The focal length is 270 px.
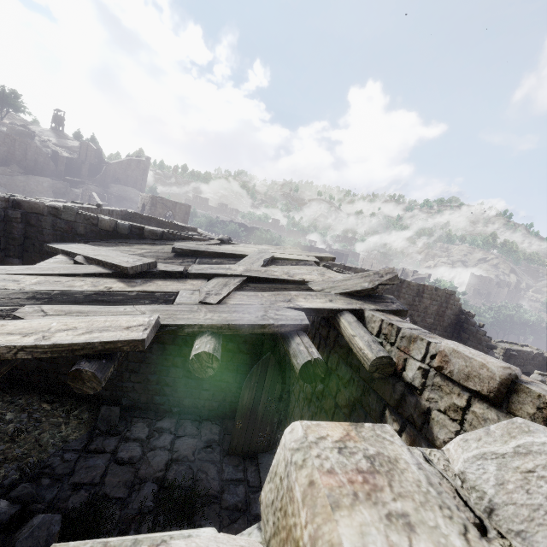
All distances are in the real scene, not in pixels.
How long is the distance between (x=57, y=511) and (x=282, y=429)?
18.8ft

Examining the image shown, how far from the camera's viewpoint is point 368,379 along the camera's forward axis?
4715mm

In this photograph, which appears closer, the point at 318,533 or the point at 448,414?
the point at 318,533

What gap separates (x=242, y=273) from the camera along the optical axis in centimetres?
623

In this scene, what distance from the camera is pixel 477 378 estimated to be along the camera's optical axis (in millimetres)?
2975

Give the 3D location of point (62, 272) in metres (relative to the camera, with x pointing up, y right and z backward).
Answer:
(0.03, -4.40, -5.71)

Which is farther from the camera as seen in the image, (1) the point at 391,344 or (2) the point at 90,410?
(2) the point at 90,410

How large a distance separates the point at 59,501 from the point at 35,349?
6.44 metres

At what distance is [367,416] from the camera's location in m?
4.58

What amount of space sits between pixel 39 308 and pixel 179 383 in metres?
7.19

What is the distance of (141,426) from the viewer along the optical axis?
9.73 meters

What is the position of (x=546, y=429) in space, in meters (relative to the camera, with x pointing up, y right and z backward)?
(-0.53, 0.93, -0.93)

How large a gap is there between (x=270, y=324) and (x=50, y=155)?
84.3m

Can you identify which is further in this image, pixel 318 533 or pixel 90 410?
pixel 90 410

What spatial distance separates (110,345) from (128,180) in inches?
3333

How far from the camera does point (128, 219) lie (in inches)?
698

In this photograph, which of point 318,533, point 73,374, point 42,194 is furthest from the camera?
point 42,194

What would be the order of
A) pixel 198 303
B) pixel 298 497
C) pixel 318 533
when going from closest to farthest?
pixel 318 533, pixel 298 497, pixel 198 303

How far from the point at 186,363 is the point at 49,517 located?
5.18 meters

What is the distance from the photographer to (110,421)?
9.52m

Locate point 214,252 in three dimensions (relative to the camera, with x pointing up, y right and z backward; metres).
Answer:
(0.62, -1.75, -8.04)

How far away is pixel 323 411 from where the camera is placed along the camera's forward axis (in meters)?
5.93

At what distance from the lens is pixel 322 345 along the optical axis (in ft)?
21.5
